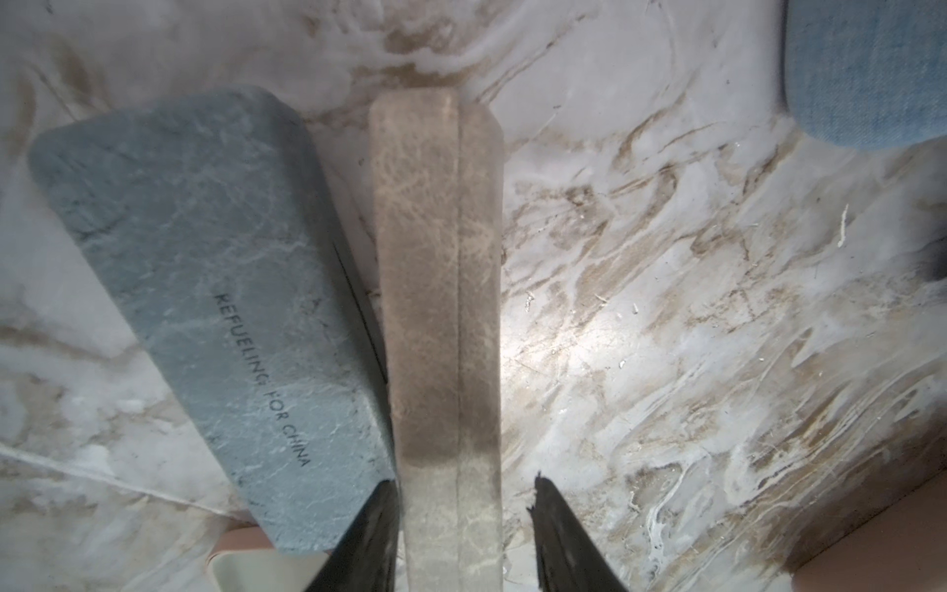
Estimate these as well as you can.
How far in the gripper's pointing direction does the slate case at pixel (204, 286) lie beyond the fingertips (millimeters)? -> 28 millimeters
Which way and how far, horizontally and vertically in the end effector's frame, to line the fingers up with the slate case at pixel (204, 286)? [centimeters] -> Left 7.8 centimeters; up 4.9 centimeters
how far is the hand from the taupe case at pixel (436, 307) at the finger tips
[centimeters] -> 5.5 centimeters
